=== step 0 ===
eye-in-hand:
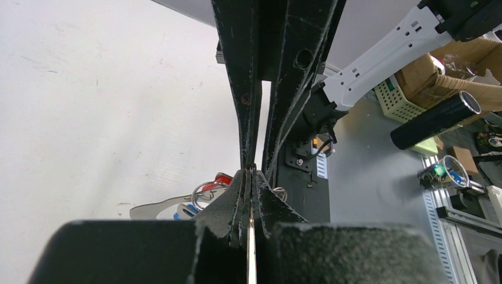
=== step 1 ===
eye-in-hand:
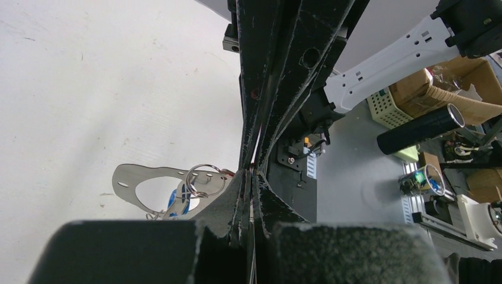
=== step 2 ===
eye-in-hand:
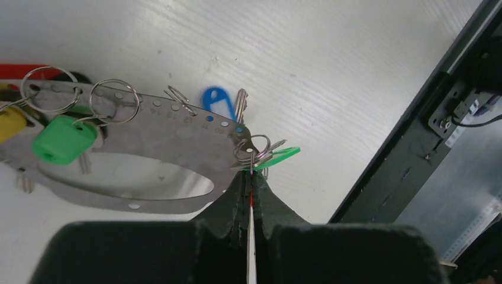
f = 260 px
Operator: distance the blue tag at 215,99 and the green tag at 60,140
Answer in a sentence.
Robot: That's roughly 0.103 metres.
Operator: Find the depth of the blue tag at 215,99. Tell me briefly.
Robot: Roughly 0.201 metres from the viewpoint.
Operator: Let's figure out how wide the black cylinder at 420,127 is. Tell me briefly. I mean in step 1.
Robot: Approximately 0.066 metres.
